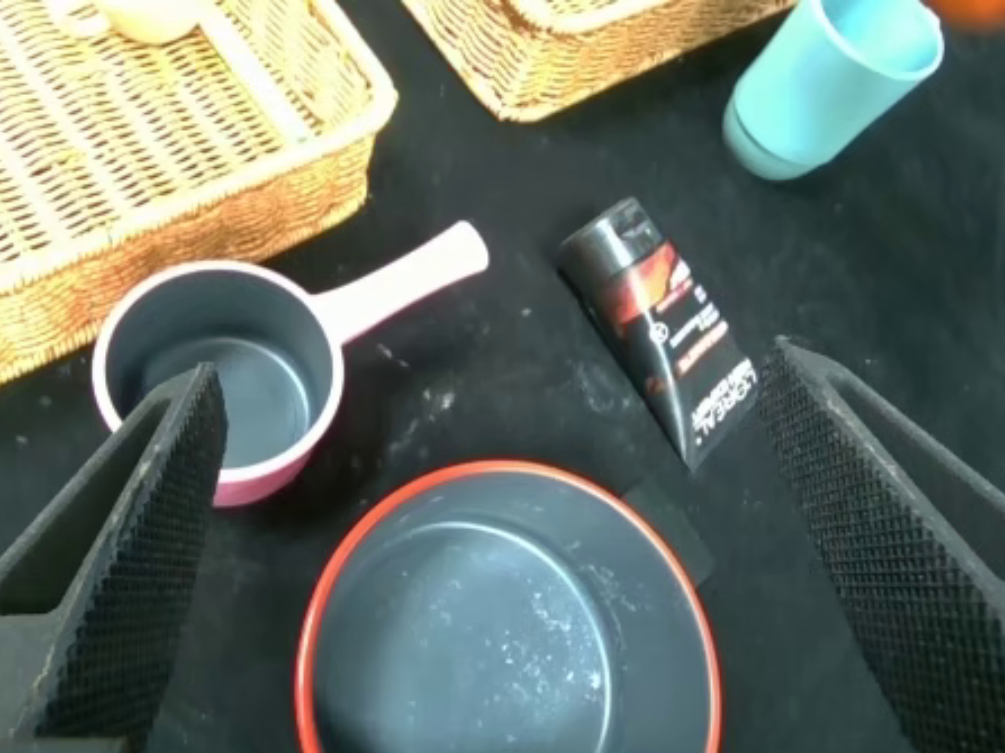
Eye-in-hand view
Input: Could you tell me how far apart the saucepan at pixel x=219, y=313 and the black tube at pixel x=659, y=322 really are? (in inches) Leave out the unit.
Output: 8.0
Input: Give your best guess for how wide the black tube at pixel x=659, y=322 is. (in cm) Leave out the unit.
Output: 5.4
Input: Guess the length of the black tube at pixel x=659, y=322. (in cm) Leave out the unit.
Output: 12.6
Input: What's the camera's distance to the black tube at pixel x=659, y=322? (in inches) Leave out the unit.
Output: 13.7
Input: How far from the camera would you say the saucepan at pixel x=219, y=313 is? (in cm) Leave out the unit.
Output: 30.4
